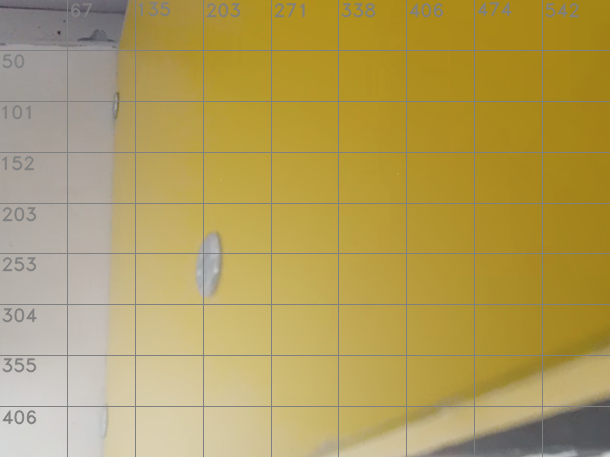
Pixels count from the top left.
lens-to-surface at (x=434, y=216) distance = 55 millimeters.
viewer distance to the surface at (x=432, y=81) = 58 millimeters.
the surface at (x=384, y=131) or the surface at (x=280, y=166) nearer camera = The surface at (x=384, y=131).
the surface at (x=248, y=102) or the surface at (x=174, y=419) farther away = The surface at (x=174, y=419).
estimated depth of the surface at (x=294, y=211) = 82 millimeters.
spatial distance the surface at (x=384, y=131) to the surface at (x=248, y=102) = 45 millimeters.
